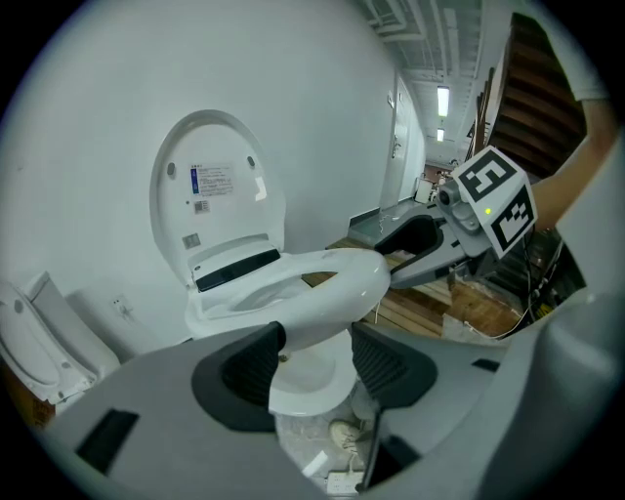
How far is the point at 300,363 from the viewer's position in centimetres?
48.6

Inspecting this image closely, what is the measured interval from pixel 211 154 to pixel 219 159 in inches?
1.17

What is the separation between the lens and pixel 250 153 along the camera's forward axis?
44.2 cm

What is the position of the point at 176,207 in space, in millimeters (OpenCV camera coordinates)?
(-388, -124, 326)

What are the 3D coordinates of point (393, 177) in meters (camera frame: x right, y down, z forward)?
(1.186, -1.071, 1.863)

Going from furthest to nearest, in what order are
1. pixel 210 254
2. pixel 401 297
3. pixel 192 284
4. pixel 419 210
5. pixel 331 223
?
pixel 331 223
pixel 401 297
pixel 210 254
pixel 192 284
pixel 419 210

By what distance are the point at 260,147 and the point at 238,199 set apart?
0.638 ft

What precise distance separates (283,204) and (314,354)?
1.944 feet

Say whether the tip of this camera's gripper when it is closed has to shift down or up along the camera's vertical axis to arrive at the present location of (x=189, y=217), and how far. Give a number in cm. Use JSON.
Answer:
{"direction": "up", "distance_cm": 15.3}

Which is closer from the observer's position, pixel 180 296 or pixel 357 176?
pixel 180 296

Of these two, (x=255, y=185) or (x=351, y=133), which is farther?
(x=351, y=133)

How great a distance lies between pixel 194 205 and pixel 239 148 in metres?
0.242

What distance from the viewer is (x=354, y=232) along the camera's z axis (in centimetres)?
134.8

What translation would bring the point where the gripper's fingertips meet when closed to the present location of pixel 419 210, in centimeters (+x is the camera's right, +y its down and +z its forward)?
(15.0, -11.2, 7.5)

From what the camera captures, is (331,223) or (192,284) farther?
(331,223)

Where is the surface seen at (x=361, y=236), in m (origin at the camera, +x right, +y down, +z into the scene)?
(0.457, -0.125, 1.301)

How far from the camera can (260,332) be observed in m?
0.069

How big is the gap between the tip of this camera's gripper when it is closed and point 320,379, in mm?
533

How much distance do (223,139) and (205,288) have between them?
0.475 meters

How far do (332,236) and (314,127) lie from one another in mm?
800

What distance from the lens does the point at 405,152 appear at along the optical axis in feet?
6.607

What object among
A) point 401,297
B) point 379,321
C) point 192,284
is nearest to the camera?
point 192,284

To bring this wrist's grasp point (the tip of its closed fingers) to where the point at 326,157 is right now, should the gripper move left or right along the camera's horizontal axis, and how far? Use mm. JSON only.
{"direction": "right", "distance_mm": 84}

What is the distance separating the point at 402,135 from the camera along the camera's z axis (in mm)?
1666

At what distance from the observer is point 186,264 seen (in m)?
0.369

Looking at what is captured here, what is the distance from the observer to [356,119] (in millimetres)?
862

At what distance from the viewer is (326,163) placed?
837mm
